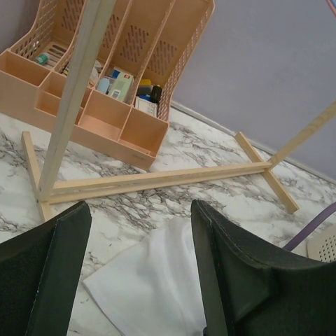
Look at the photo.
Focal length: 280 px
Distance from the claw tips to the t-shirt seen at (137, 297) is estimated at 0.304 m.
